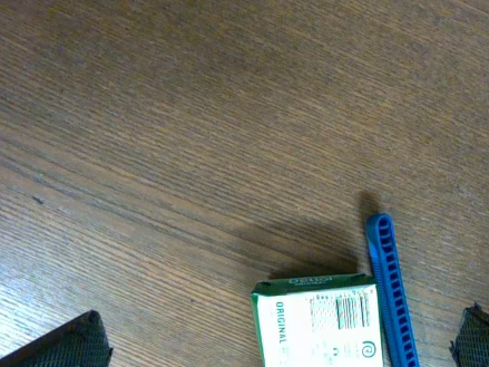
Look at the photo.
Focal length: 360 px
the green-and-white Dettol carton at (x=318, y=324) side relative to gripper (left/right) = right
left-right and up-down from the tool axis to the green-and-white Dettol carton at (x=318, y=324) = 1.5 cm right / 4.3 cm down
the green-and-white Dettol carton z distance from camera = 15.5 cm
